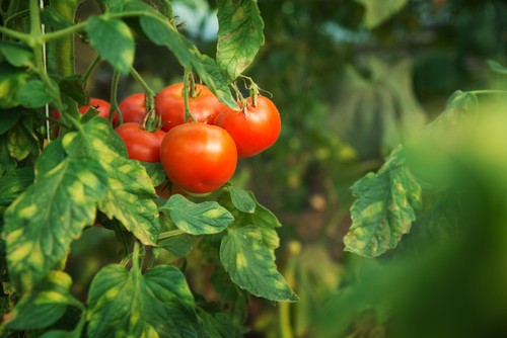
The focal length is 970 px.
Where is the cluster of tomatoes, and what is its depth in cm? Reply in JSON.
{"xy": [196, 138], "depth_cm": 86.8}
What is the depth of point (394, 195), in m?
0.907
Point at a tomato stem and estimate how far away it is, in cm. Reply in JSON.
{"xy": [115, 99], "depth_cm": 93.2}
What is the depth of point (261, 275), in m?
0.868
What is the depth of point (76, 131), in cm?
79.4
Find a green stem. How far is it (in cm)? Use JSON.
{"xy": [187, 96], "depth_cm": 89.7}
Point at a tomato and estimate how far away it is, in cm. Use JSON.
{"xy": [198, 157], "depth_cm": 85.7}
